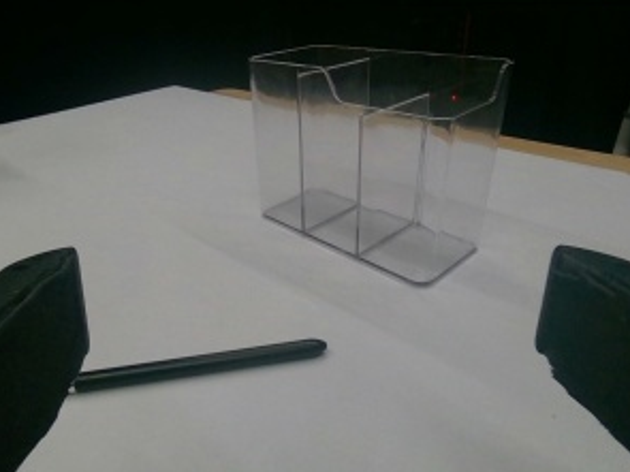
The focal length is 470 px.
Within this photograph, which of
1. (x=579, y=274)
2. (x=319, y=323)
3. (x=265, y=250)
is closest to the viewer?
(x=579, y=274)

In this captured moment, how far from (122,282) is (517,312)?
0.201 m

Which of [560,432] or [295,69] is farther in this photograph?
[295,69]

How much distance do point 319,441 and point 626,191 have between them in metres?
0.306

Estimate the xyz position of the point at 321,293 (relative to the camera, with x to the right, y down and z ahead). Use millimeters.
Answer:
(3, 29, 240)

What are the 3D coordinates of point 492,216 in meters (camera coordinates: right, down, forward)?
(0.114, -0.013, 0.313)

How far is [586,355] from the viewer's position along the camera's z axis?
0.080 metres

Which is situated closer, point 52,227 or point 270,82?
point 270,82

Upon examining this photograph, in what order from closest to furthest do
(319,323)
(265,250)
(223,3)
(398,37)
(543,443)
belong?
(543,443) → (319,323) → (265,250) → (223,3) → (398,37)

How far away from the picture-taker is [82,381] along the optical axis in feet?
0.579

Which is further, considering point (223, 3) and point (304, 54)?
point (223, 3)

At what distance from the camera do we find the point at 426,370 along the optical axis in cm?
19.4

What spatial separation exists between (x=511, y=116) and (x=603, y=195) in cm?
154.7

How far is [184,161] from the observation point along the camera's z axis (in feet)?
1.347

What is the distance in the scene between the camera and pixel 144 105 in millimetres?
597

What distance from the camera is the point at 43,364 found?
62 mm

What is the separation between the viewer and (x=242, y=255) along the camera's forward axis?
0.890 feet

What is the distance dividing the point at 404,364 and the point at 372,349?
0.015 metres

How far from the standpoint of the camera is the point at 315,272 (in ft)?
0.842

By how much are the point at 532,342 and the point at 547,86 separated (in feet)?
5.255

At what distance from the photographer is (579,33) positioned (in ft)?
5.065

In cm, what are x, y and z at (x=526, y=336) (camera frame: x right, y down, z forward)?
(9.2, 4.4, 21.3)

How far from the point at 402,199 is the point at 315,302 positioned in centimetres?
6.6
